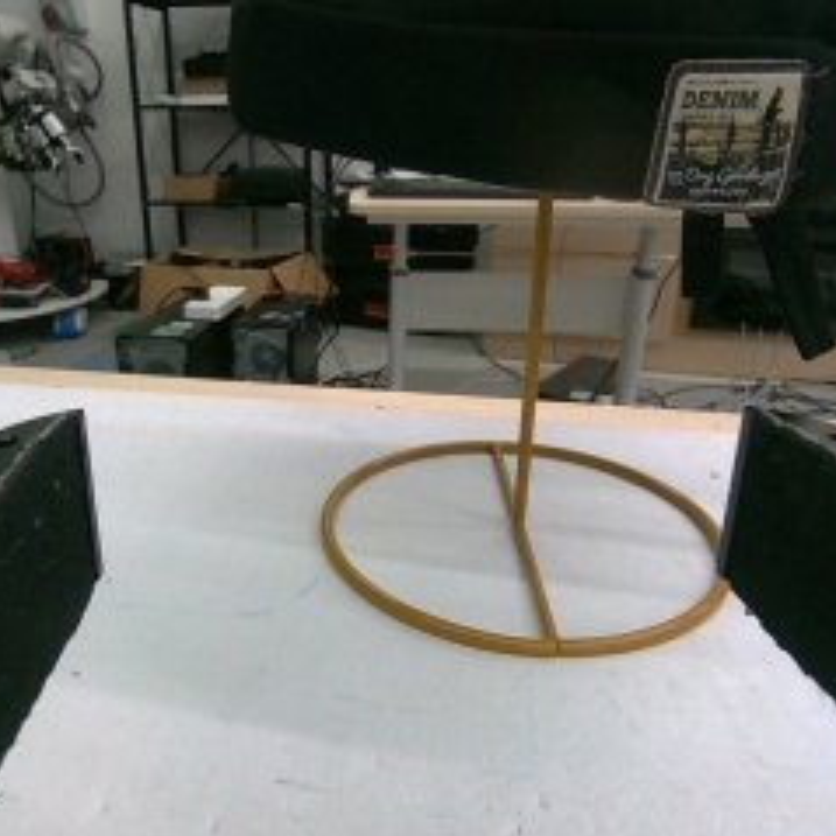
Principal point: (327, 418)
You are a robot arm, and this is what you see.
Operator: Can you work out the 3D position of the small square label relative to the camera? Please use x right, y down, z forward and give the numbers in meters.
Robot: (0.089, -0.064, 0.170)
